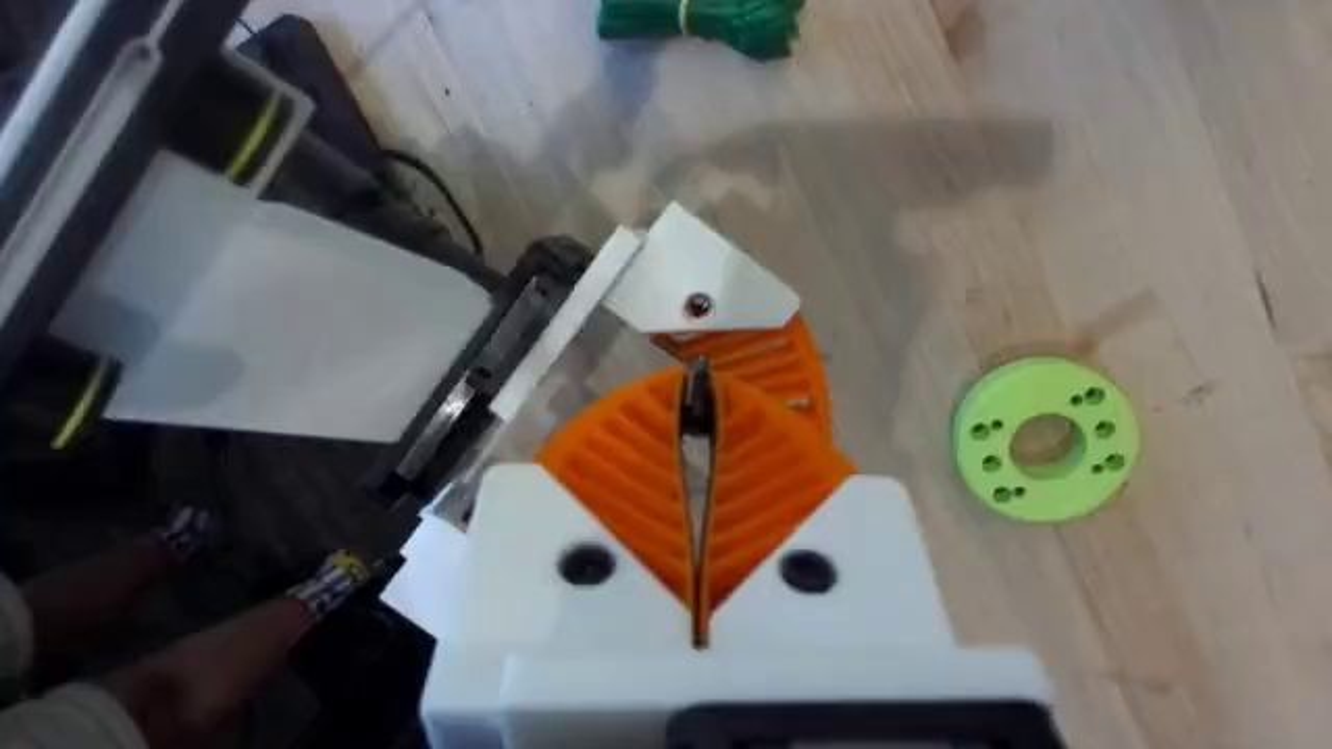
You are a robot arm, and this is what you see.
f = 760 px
(1) To grasp the green disc located at (1043, 385), what opening width is needed?
Solution: 90 millimetres
(2) Estimate depth: the green disc located at (1043, 385).
Solution: 387 millimetres
